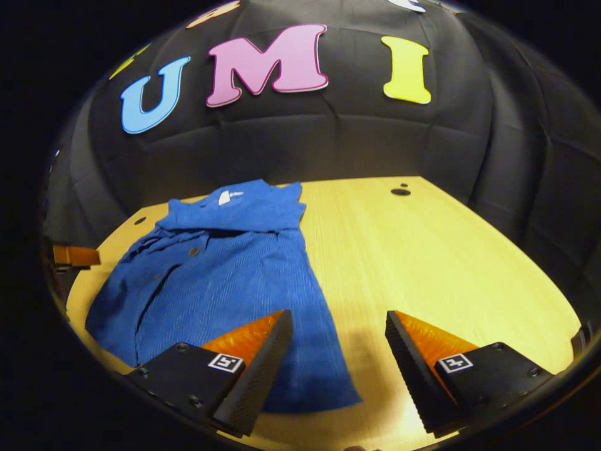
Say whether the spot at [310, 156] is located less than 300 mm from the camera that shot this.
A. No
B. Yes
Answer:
A
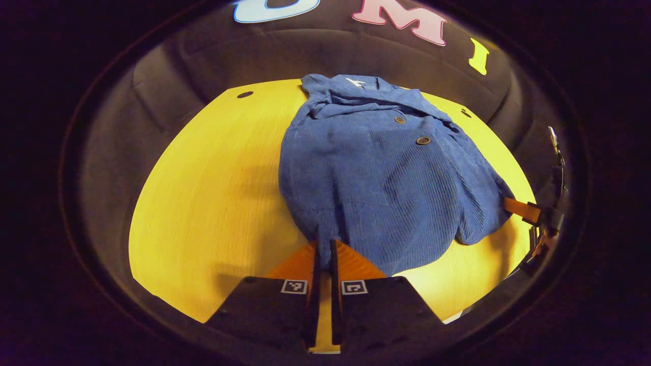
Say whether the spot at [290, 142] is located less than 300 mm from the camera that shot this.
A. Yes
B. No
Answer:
A
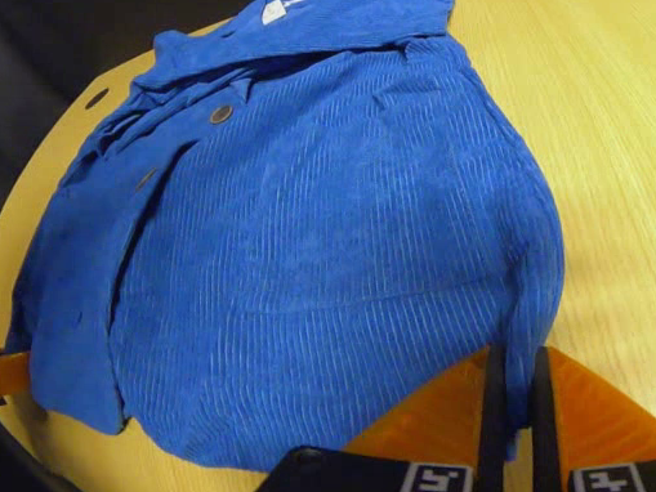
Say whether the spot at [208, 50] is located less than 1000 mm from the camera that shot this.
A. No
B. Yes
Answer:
B
